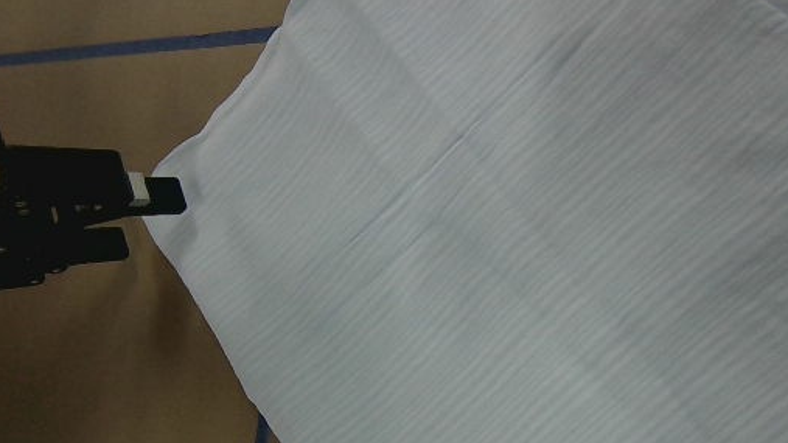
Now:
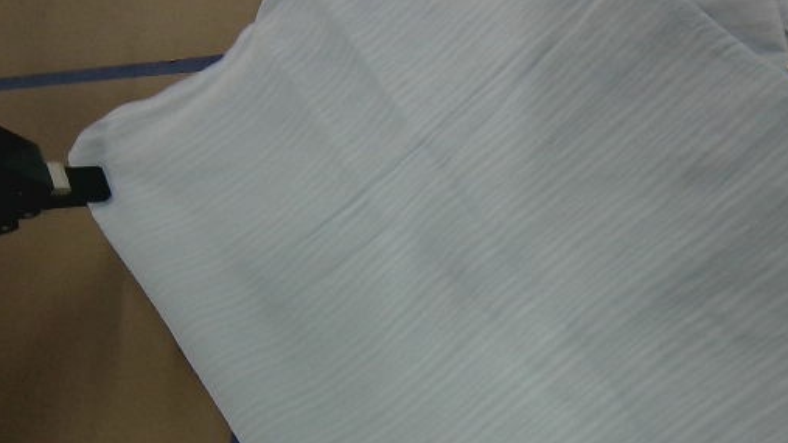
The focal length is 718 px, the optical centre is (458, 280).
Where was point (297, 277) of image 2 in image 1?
[335, 277]
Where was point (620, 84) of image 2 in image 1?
[666, 69]
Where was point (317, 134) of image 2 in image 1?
[352, 131]
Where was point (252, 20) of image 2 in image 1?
[281, 18]
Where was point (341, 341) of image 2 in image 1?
[382, 341]
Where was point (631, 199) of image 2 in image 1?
[681, 187]
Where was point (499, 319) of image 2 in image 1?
[545, 314]
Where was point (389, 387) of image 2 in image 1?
[433, 387]
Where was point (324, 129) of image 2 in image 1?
[358, 126]
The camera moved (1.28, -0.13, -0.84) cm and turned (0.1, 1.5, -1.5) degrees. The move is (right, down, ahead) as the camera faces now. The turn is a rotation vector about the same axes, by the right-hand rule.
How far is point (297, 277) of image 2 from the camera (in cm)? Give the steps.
Same point in image 1: (335, 277)
Lens distortion: small
Corrected for the turn = (335, 277) rotated by (-0.1, -1.5, 1.5) degrees = (316, 275)
Parallax in x = 316 − 297 = 19 px
Pixels from centre = 316 − 458 = -142 px
Depth = (focal length × move right − pixels from centre × move ahead) / parallax = (718 × 1.28 − (-142) × (-0.84)) / 19 = (919.04 − 119.28) / 19 = 799.76 / 19 = 42.1 cm
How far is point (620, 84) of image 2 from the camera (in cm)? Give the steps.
Same point in image 1: (666, 69)
Lens distortion: small
Corrected for the turn = (666, 69) rotated by (-0.1, -1.5, 1.5) degrees = (651, 77)
Parallax in x = 651 − 620 = 31 px
Pixels from centre = 651 − 458 = 193 px
Depth = (focal length × move right − pixels from centre × move ahead) / parallax = (718 × 1.28 − 193 × (-0.84)) / 31 = (919.04 − (-162.12)) / 31 = 1081.16 / 31 = 34.9 cm
